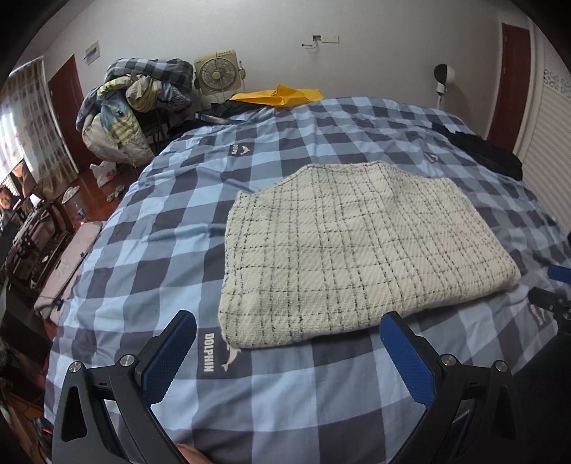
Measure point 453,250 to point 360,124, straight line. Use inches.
Around 24.6in.
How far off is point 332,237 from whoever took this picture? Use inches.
12.9in, roughly.
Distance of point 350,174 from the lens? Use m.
Around 0.442m.
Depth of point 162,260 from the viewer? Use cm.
It's about 35.9cm away.
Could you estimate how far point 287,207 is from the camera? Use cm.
It's 39.6cm away.
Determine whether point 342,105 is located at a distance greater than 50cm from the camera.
yes
